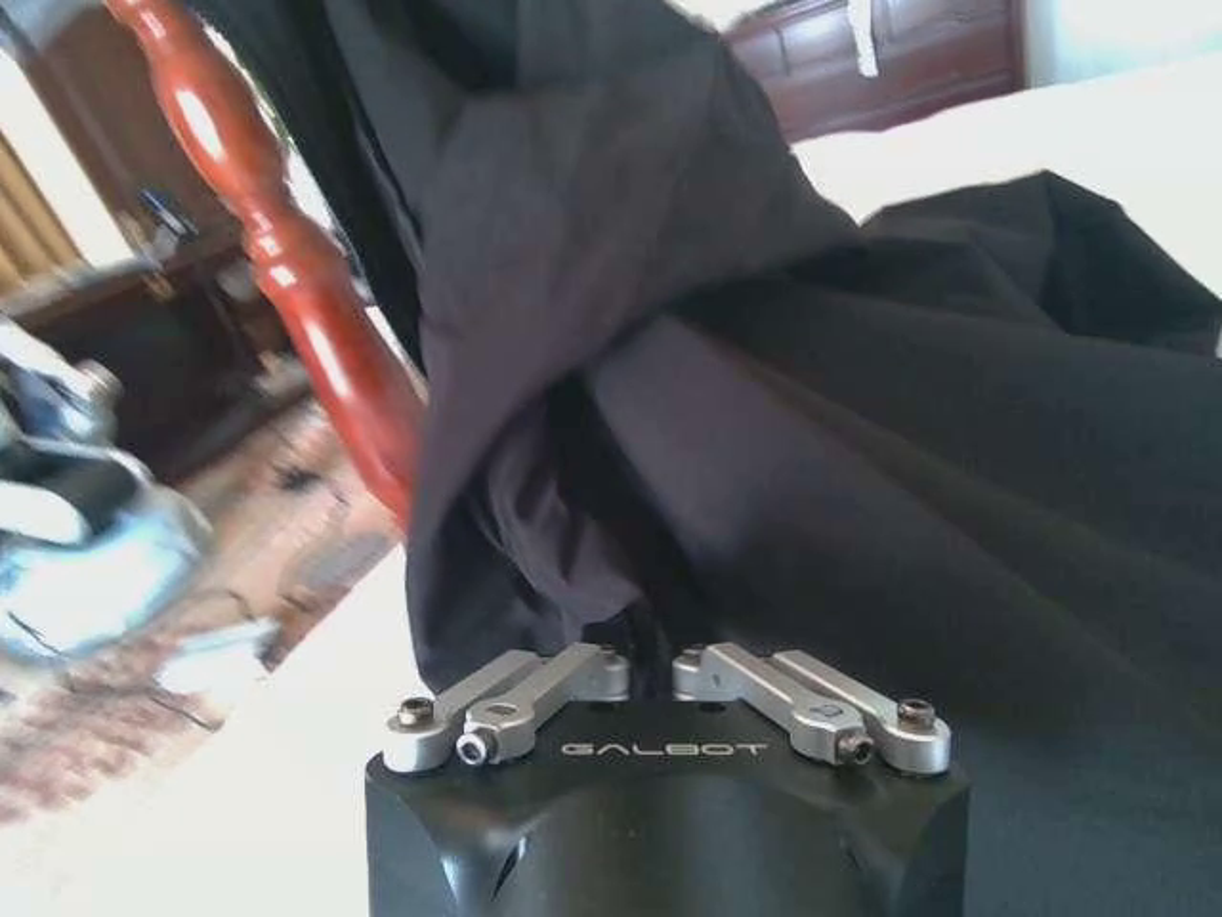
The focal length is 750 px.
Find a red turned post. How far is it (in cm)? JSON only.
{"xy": [289, 268], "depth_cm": 70.5}
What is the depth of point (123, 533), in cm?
201.2
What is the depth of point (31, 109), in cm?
379.9
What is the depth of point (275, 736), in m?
0.422
